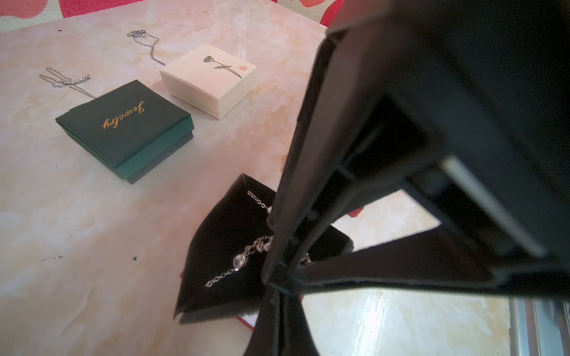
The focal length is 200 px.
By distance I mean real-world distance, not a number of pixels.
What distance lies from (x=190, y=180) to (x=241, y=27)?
1.170 feet

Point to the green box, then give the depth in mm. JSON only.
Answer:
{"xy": [123, 129], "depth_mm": 189}

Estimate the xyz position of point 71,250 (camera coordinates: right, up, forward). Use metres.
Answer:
(-0.170, -0.059, 0.161)

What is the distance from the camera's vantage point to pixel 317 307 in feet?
0.542

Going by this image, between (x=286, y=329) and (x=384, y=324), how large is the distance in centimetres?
14.8

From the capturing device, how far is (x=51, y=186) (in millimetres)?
186

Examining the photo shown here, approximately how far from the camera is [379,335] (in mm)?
161

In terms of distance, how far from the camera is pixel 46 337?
13.3 centimetres

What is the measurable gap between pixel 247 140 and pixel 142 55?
0.229 metres

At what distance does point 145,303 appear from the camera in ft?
0.493

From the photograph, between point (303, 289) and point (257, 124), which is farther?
point (257, 124)

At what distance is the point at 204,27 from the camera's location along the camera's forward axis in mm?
394

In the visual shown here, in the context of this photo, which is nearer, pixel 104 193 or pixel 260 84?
pixel 104 193

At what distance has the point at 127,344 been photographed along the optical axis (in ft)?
0.449

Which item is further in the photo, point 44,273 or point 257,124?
point 257,124

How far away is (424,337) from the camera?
0.542 ft

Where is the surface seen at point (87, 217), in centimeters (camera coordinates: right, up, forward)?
(-17.1, -3.7, 17.6)

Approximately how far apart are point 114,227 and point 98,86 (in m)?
0.201
